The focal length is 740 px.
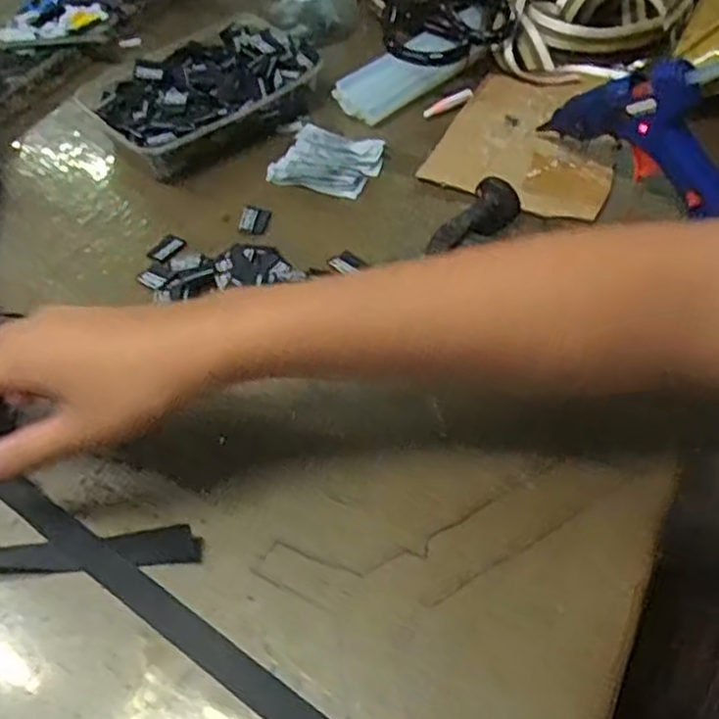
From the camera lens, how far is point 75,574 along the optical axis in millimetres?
361

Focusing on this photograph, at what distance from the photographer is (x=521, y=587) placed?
1.132 ft

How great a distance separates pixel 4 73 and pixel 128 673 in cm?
53.3

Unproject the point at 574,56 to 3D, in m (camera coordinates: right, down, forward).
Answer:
(0.172, -0.242, 0.590)

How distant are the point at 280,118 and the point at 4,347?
322 mm

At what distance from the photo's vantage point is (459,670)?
32.3 cm

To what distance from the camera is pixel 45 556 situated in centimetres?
36.8

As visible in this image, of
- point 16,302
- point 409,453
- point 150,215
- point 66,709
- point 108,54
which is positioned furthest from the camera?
point 108,54

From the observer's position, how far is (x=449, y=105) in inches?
22.92

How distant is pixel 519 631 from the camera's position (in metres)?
0.332

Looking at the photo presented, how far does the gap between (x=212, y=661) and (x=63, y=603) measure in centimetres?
8.0

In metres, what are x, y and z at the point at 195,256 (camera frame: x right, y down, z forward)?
(-0.110, -0.069, 0.496)

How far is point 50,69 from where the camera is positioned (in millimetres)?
645

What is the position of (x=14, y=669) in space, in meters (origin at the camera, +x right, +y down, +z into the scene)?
(-0.157, 0.141, 0.336)

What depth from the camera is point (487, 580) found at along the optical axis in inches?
13.72

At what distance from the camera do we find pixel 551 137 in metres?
0.534

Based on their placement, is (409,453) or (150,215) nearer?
(409,453)

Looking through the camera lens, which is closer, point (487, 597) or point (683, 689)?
point (487, 597)

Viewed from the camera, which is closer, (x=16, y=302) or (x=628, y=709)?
(x=628, y=709)

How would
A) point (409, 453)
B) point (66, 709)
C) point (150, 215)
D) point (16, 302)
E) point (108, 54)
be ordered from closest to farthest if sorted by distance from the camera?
point (66, 709), point (409, 453), point (16, 302), point (150, 215), point (108, 54)

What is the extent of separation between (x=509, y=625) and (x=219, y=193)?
363mm

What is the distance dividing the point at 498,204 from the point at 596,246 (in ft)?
0.600

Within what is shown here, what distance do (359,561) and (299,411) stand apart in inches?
3.70
